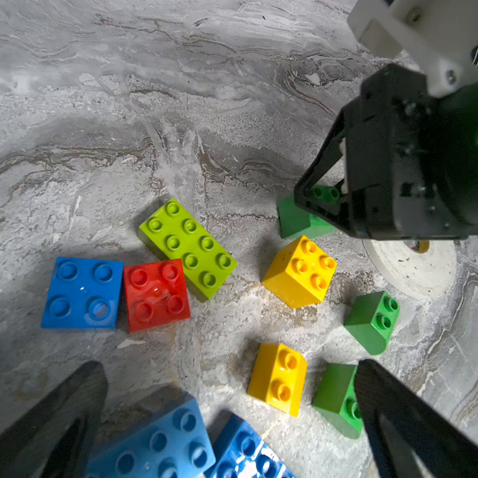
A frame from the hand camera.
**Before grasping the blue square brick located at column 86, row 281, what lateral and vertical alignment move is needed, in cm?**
7.4 to the left and 0.4 up

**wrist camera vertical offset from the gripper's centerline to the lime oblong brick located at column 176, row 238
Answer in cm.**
0.3 up

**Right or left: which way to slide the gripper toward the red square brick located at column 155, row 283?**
left

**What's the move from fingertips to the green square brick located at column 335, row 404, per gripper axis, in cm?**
6.6 to the right, 8.4 down and 4.2 forward

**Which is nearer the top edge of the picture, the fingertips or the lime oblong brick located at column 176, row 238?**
the lime oblong brick located at column 176, row 238

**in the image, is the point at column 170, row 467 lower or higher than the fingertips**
lower

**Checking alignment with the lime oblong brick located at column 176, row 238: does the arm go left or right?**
left

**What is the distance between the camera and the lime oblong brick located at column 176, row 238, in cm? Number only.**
17.5

